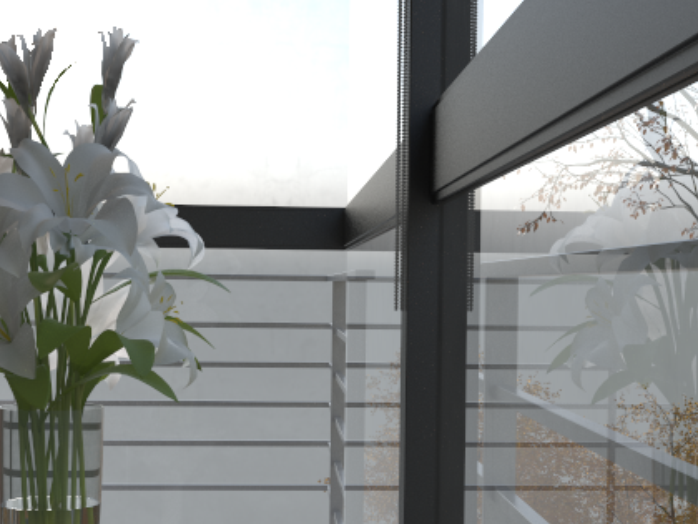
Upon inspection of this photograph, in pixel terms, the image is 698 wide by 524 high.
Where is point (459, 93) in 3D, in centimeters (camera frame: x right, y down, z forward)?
(9, -13, 116)

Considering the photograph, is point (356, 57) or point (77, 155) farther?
point (356, 57)

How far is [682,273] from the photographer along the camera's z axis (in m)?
1.58

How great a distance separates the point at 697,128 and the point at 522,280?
258mm

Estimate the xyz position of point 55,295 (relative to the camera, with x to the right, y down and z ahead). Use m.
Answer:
(-0.44, 0.05, 2.23)

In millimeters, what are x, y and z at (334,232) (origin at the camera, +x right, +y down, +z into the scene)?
(-30, -65, 3218)

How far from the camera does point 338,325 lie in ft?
29.3

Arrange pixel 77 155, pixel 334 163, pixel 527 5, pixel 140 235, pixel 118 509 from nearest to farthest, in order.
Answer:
pixel 527 5 → pixel 77 155 → pixel 140 235 → pixel 118 509 → pixel 334 163

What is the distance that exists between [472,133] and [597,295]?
522mm

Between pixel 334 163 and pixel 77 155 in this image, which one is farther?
pixel 334 163

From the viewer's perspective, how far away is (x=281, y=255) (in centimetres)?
569

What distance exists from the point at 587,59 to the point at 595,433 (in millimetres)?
2058

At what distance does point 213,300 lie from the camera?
5608mm

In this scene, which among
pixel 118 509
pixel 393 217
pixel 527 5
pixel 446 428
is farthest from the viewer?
pixel 118 509

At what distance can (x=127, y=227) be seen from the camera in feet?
6.12

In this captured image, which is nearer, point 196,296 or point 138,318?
point 138,318

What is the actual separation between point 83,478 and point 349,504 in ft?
8.13

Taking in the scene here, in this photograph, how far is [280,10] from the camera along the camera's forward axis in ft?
19.1

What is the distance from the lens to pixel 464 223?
2.67m

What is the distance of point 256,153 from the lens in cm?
576

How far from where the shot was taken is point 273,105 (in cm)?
571

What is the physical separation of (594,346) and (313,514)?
4.15 meters

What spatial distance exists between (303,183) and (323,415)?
921 millimetres
